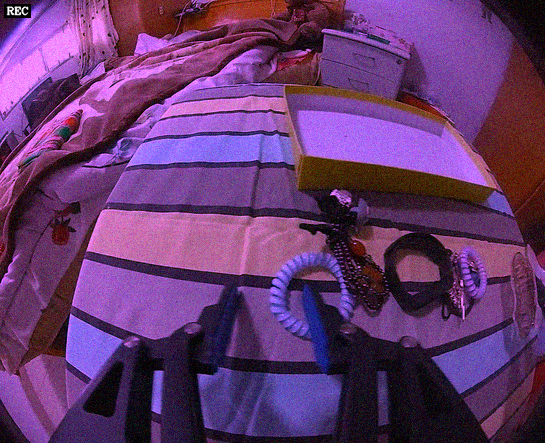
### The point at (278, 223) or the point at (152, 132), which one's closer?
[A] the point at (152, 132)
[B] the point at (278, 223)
[B]

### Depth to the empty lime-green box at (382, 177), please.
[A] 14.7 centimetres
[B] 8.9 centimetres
[A]

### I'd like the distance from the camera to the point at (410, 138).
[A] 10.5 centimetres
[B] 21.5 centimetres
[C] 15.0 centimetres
[B]

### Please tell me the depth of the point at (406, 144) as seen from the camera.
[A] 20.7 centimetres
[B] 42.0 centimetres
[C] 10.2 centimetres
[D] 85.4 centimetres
[A]

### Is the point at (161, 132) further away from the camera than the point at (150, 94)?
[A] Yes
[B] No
[B]

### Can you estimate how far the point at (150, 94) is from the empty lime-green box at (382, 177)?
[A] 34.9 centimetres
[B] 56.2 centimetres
[B]

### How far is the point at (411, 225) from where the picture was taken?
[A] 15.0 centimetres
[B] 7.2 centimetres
[A]

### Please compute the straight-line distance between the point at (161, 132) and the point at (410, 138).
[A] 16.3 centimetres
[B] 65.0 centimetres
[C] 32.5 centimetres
[C]

